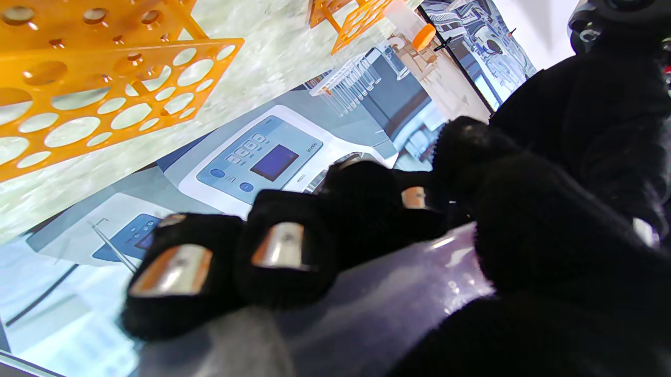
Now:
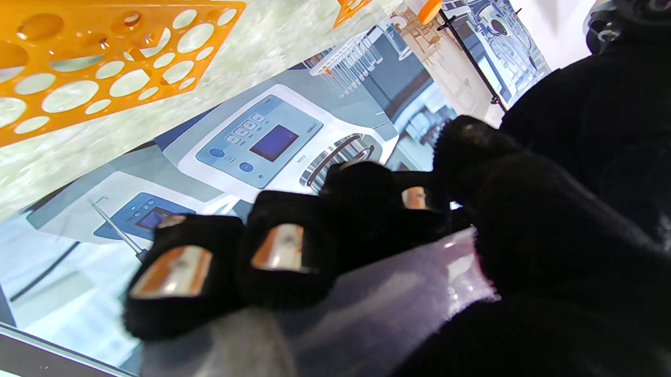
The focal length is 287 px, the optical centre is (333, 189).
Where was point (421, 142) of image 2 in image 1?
[421, 160]
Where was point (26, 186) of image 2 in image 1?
[27, 212]
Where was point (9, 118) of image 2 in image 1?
[11, 155]
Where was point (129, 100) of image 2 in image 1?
[130, 131]
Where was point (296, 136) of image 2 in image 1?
[297, 155]
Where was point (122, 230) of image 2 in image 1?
[121, 252]
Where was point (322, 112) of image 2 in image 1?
[322, 131]
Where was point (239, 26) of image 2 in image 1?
[240, 55]
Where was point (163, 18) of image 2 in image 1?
[164, 57]
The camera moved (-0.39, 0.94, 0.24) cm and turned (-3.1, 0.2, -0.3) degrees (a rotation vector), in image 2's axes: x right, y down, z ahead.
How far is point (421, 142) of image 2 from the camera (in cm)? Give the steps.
Same point in image 1: (421, 160)
Lens distortion: small
With the camera's turn undone = (421, 160) rotated by (3.1, -0.2, 0.3) degrees = (421, 145)
Shift in y = 145 − 142 = 3 px, too small to triangulate
Estimated depth ≈ 119.5 cm
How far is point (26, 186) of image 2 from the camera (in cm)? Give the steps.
Same point in image 1: (27, 212)
Lens distortion: too large to triangulate
Estimated depth ≈ 31.1 cm
